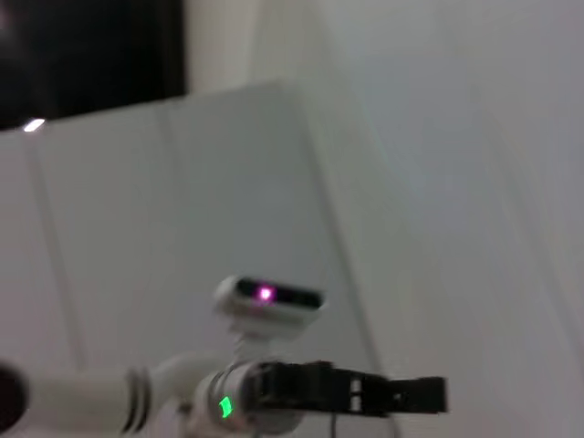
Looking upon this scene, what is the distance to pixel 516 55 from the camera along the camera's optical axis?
583 millimetres

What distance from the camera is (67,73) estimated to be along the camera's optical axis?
3.154m

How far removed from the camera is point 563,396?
68.4 centimetres

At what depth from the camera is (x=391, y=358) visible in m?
1.258

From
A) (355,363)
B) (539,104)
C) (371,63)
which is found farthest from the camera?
(355,363)

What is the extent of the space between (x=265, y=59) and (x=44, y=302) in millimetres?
848

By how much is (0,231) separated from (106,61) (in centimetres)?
193.6

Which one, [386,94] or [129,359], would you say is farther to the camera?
[129,359]

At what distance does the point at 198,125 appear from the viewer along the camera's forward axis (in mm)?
1550

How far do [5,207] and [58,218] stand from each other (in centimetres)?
13.8

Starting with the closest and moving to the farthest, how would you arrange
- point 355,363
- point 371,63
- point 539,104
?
point 539,104, point 371,63, point 355,363

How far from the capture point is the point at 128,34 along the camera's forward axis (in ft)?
9.694

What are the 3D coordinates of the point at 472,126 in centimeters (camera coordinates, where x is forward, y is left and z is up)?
(71.2, -22.3, 12.2)

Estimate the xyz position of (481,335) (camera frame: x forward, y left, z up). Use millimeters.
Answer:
(836, -276, -171)

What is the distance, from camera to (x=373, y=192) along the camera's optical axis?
1.097 m

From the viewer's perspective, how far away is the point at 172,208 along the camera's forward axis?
1492 mm

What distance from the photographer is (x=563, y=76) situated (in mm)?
536

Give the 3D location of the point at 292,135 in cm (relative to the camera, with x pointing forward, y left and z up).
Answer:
(153.7, 1.5, 24.1)

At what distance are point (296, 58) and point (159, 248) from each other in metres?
0.607

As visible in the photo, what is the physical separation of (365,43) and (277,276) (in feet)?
2.350

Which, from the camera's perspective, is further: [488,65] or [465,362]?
[465,362]

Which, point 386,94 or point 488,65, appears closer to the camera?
point 488,65

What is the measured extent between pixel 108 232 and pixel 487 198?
105.9cm
